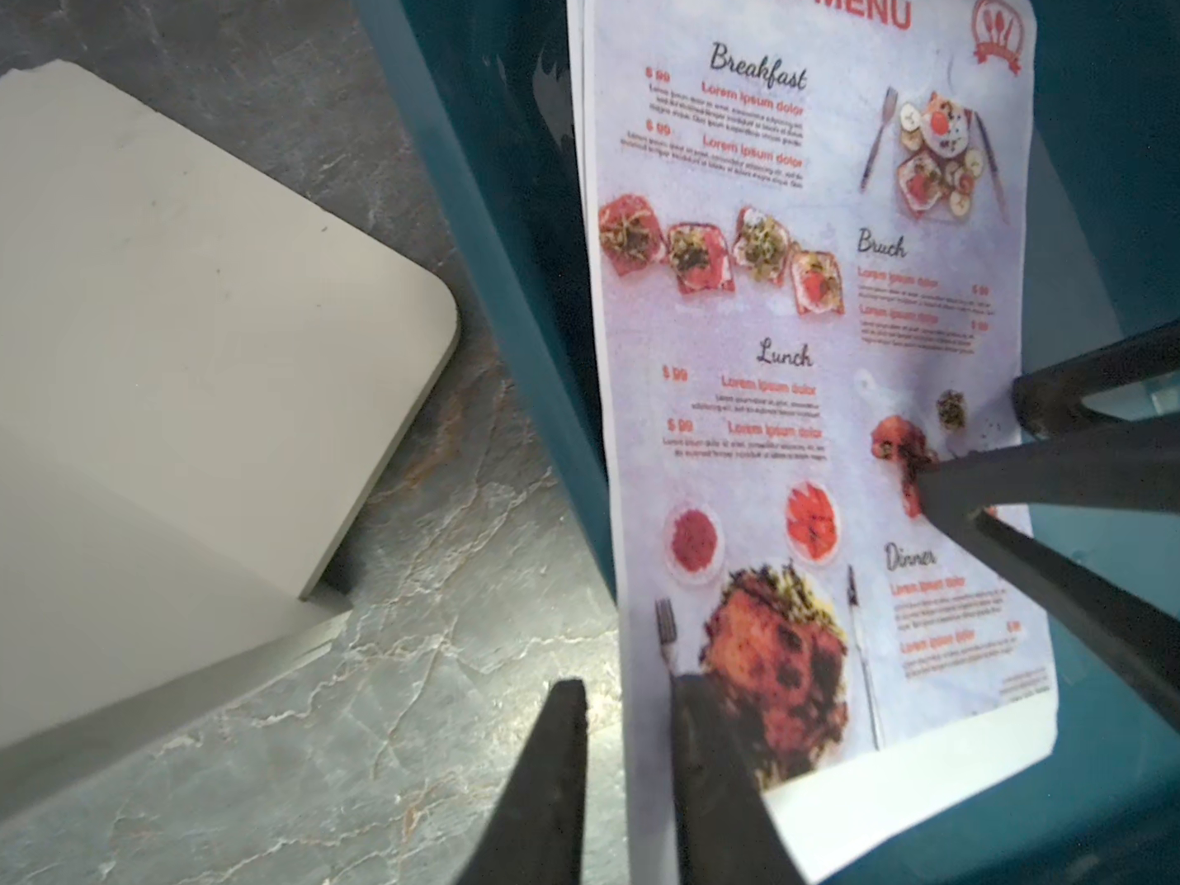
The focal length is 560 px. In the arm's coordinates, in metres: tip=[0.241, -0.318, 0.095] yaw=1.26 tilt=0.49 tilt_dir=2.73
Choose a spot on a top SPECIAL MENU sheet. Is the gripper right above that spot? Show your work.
Top SPECIAL MENU sheet: at (804, 337)
Where the gripper would land: (612, 659)
Gap right in the image ≈ 0.052 m
Gap up in the image ≈ 0.066 m
Image right, in the arm's axes = (cos(yaw), sin(yaw)) = (cos(1.26), sin(1.26)) = (0.306, 0.952)
Image up, in the arm's axes = (-sin(yaw), cos(yaw)) = (-0.952, 0.306)
Move = gap right · image right + gap up · image up = 0.052 · (0.306, 0.952) + 0.066 · (-0.952, 0.306) = (-0.047, 0.070) m
New position = tip + move = (0.241, -0.318) + (-0.047, 0.070) = (0.194, -0.248) m
Distance to move = √((-0.047)² + 0.070²) = 0.084 m
Lined up (within 0.02 m)? 0.084 ≥ 0.02, so no
